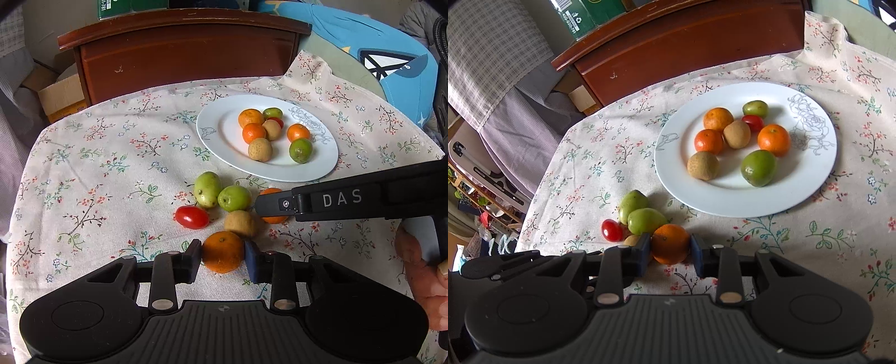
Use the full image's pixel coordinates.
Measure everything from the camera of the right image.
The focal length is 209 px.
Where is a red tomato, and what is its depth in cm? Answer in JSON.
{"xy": [611, 230], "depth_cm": 20.2}
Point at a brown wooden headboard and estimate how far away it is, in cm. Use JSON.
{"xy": [686, 47], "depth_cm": 29.3}
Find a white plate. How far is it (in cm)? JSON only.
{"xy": [728, 202], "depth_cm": 17.2}
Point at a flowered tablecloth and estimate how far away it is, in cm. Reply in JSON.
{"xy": [812, 238], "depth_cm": 13.0}
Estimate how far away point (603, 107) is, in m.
0.408
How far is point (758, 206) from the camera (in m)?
0.157
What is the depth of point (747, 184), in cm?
17.9
